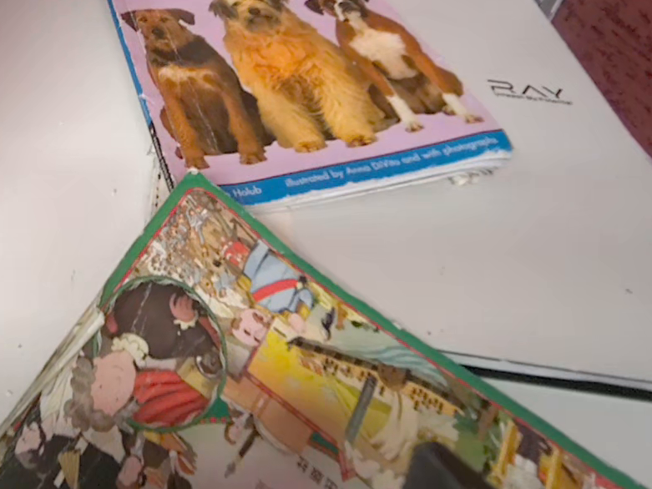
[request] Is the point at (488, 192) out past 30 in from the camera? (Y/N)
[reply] N.
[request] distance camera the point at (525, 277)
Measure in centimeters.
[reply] 26.6 cm.
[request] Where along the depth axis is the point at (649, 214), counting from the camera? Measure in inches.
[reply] 12.1 in.
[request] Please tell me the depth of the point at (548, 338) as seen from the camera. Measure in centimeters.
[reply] 25.2 cm.
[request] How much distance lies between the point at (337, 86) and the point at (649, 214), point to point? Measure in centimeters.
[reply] 14.1 cm.
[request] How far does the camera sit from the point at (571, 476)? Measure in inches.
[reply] 8.7 in.
